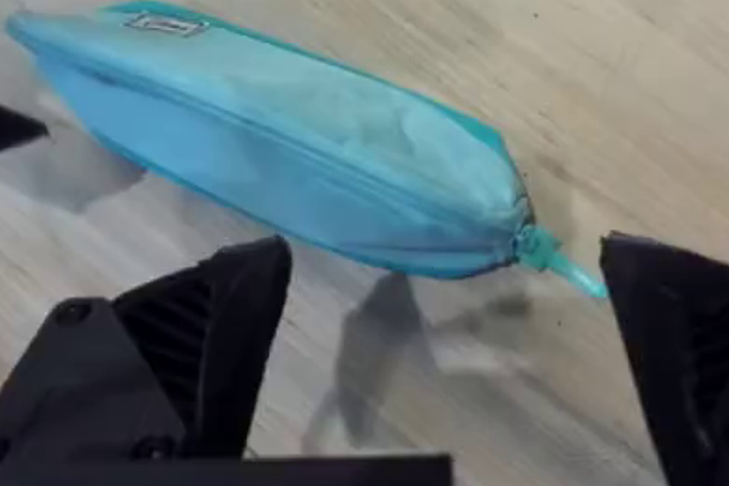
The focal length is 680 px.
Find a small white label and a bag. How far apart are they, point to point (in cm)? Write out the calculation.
Small white label: at (148, 21), depth ≈ 31.6 cm
Bag: at (365, 169), depth ≈ 27.6 cm
Difference in the image plane ≈ 12.7 cm
Depth difference = 31.6 - 27.6 = 4.0 cm
Straight-line distance = √(difference in the image plane² + depth difference²) = √(12.7² + 4.0²) = 13.3 cm
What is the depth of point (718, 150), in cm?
33.1
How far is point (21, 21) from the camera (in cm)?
28.6
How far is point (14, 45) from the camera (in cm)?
36.9
